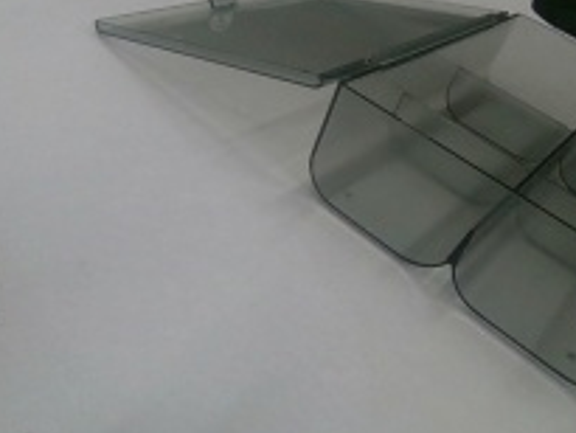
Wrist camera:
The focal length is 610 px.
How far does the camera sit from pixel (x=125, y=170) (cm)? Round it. 20 centimeters.
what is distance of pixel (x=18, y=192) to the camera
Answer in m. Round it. 0.18 meters.
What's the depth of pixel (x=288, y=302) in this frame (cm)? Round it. 18 centimeters.
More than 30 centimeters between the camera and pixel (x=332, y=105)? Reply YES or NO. NO.
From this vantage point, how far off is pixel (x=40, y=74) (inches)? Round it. 9 inches.
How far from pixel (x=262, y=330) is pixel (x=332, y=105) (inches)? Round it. 3 inches.
